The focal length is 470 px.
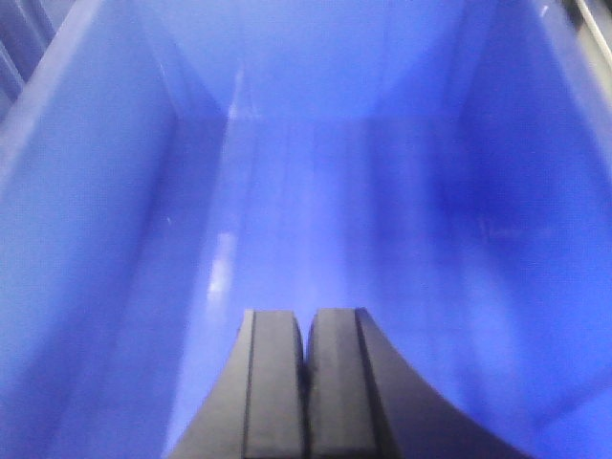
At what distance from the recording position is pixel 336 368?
0.09 m

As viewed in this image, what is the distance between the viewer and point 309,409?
8.2 centimetres

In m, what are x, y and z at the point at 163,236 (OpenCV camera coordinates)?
(-0.129, 0.021, 0.432)

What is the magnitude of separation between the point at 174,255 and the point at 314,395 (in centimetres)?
35.4

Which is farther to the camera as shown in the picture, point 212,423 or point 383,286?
point 383,286

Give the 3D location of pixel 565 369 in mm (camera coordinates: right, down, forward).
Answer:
(159, 95, 292)

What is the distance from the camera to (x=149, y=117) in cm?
44.8

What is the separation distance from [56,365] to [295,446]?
288 mm

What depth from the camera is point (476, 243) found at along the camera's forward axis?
0.42 metres

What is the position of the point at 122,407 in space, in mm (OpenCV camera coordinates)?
(-129, 138, 340)

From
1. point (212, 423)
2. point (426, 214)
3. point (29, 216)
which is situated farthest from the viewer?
point (426, 214)

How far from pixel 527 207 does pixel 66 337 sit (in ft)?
1.09

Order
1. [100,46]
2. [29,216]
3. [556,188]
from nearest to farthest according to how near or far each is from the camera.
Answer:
1. [29,216]
2. [556,188]
3. [100,46]

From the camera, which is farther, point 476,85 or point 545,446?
point 476,85

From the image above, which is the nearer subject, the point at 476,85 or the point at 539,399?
the point at 539,399

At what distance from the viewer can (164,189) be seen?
1.531 ft

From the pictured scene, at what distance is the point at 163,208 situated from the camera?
1.482ft

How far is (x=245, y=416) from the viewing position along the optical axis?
0.255ft

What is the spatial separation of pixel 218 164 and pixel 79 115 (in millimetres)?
168

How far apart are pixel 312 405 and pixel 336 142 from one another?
0.43 meters

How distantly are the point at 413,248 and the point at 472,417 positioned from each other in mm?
143

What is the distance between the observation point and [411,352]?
1.181ft

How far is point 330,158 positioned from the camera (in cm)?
48.6
